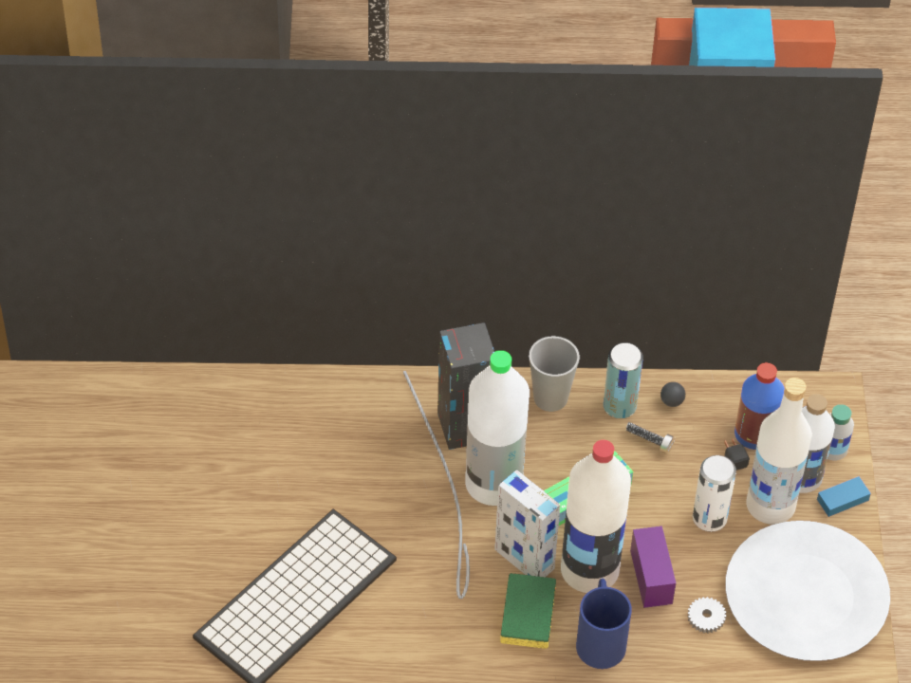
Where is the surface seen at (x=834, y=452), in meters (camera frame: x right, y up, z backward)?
(0.585, -0.172, -4.001)

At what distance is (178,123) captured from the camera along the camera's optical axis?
4114 mm

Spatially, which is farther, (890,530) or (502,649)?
(890,530)

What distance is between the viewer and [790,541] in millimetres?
3911

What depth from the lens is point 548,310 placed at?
4.490m

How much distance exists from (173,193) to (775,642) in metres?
1.241

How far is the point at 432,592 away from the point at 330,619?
15.9cm

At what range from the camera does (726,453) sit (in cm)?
399.6

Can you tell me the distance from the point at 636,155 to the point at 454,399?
21.70 inches

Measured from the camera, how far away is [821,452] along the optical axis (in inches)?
153.55

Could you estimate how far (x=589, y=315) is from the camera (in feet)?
14.766

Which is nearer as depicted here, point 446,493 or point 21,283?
point 446,493

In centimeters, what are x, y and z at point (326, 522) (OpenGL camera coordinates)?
(-19.4, -27.3, -391.0)

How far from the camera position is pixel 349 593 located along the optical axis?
3.834 metres

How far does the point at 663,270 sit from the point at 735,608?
77.4 centimetres

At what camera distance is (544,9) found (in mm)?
5779

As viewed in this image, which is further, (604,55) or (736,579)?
(604,55)

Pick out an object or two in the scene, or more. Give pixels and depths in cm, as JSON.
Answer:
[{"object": "cup", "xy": [552, 372], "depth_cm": 407.1}]
